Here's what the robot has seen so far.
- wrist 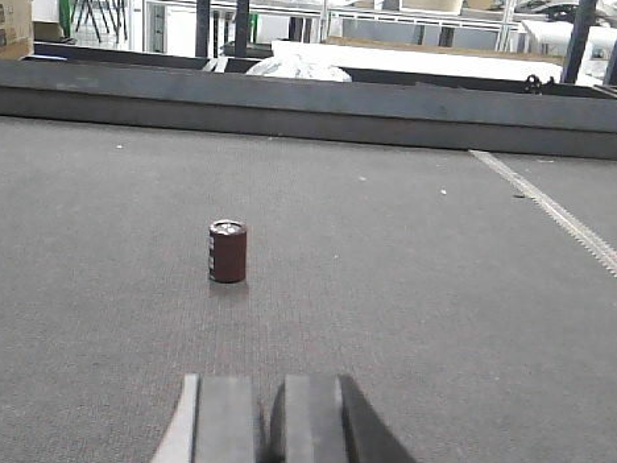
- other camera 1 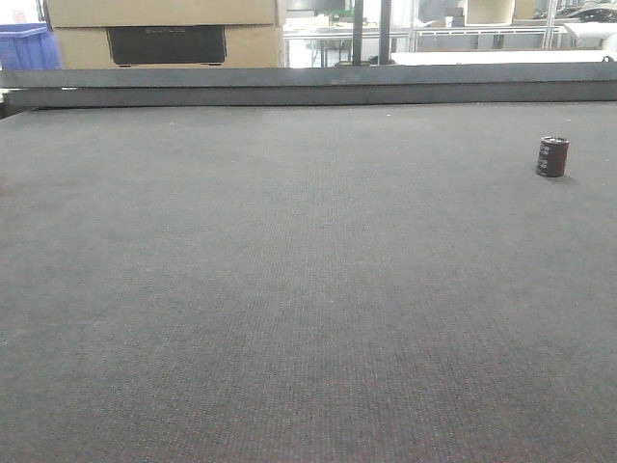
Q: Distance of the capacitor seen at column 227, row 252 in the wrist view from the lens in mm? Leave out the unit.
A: 489
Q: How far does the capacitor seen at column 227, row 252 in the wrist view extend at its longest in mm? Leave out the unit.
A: 49
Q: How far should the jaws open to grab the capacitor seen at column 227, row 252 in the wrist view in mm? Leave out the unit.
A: 28
